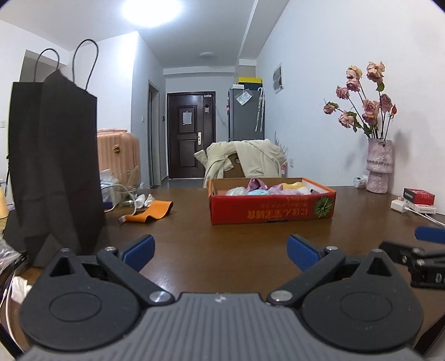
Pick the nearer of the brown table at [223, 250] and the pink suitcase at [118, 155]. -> The brown table
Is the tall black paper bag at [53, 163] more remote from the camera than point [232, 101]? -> No
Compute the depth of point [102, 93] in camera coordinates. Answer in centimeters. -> 247.8 cm
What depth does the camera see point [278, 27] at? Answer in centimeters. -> 196.8 cm
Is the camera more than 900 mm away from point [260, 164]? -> Yes
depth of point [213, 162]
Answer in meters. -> 1.331 m
